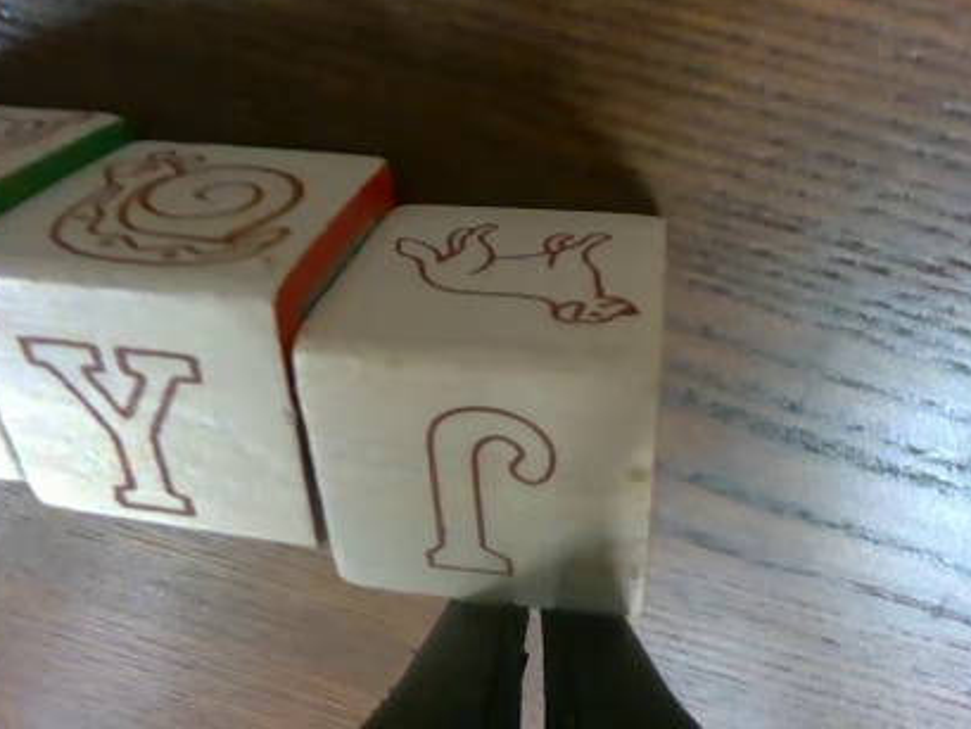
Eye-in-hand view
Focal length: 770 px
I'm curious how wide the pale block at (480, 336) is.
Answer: Somewhere near 2.9 centimeters.
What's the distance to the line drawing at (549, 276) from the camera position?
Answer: It's 7.0 centimeters away.
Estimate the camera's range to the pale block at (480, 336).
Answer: About 6.1 centimeters from the camera.
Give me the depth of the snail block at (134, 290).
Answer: About 6.1 centimeters.
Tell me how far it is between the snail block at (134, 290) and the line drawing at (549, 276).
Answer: Just about 3.5 centimeters.
